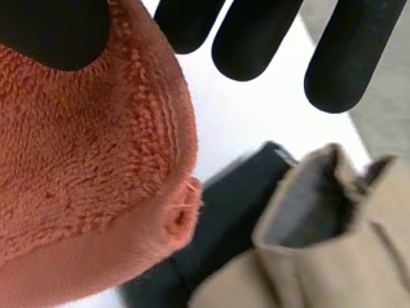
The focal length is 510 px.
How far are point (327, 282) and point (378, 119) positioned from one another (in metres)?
0.486

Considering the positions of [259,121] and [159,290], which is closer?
[159,290]

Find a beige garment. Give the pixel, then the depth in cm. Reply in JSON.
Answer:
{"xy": [373, 307], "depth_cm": 21.9}

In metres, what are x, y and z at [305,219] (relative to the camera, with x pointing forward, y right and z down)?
(0.317, 0.060, 0.038)

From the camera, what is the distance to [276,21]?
127 mm

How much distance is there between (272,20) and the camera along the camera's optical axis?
0.127 metres

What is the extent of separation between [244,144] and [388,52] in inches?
10.37

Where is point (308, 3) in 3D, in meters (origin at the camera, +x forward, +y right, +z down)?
(0.649, 0.134, -0.195)

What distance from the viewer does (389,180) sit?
0.285m

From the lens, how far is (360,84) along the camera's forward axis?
12.1 centimetres

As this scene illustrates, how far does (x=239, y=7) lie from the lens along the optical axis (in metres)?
0.128

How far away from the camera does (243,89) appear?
0.497 m

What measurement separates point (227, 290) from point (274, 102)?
0.314 meters

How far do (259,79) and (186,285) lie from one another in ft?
0.919

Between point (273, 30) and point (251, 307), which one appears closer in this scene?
point (273, 30)

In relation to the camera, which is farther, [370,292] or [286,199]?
[286,199]

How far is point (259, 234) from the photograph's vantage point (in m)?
0.268

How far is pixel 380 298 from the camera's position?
221mm
